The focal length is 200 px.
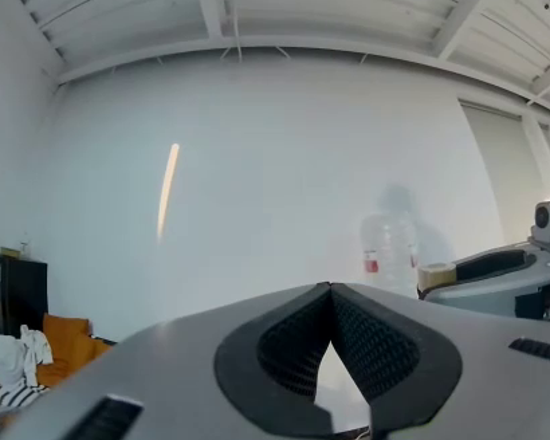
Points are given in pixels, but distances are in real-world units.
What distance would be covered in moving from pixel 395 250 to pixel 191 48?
82.30 inches

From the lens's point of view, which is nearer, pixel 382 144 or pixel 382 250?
pixel 382 250

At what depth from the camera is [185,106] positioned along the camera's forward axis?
4.458 feet

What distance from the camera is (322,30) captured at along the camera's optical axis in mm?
1196

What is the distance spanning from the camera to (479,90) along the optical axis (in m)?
1.220

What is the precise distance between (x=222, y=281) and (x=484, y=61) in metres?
3.237

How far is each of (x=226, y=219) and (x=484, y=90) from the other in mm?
3034

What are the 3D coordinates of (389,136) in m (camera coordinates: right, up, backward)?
(0.805, 0.594, -1.195)

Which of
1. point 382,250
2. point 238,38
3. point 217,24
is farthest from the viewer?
point 238,38

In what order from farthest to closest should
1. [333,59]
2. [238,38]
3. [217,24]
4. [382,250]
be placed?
[333,59], [238,38], [217,24], [382,250]

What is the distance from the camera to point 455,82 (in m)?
1.262

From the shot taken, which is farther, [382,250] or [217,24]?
[217,24]

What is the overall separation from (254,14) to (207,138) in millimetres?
1137

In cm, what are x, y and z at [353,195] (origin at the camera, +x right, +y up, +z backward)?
(46.7, 14.3, -113.8)

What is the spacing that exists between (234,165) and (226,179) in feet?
0.320

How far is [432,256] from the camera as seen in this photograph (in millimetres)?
1022

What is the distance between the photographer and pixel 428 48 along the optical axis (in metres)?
1.115

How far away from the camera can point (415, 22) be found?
0.940m

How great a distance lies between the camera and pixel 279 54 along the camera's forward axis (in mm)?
1417

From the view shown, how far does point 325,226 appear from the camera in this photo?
112.2 centimetres

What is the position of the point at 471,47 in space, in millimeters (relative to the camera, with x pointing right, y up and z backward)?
(1901, 1719, -932)

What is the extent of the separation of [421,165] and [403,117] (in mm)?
438

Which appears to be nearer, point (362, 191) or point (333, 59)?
point (362, 191)
